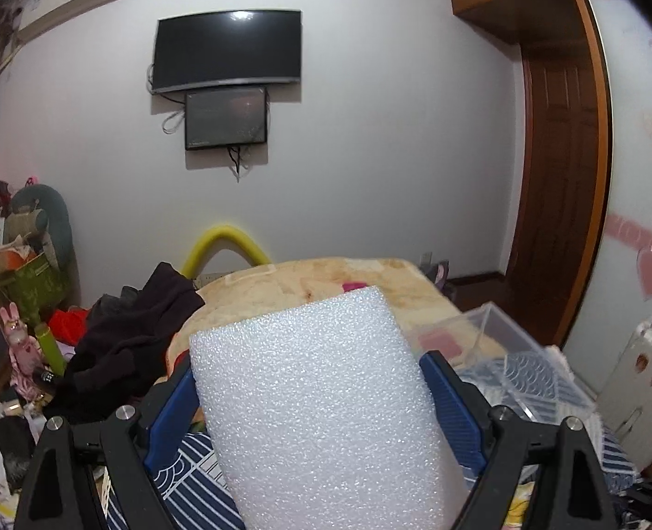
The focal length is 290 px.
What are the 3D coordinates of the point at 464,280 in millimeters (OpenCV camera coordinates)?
(1082, 110, 2028)

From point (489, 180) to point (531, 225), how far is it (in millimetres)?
479

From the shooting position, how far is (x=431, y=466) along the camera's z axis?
7.7 cm

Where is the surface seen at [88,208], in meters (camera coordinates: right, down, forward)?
(-1.234, -0.311, 1.082)

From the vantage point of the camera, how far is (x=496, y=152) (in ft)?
5.544

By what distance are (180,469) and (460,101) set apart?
2052mm

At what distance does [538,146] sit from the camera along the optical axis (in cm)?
151.1

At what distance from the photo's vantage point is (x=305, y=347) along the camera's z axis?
0.324ft

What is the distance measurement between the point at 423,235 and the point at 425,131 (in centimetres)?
66.3

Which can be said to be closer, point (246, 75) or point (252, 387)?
point (252, 387)

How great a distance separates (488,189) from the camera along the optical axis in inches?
70.34

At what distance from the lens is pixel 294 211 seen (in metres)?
1.459

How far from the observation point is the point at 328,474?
0.074 m

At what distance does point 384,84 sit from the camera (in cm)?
132.0

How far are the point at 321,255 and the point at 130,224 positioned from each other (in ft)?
3.496

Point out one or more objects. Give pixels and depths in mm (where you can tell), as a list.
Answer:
- wooden door [555, 163]
- white foam sheet [329, 422]: 84 mm
- beige blanket [315, 279]: 773 mm

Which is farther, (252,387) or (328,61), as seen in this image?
(328,61)

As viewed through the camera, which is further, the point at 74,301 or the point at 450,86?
the point at 450,86
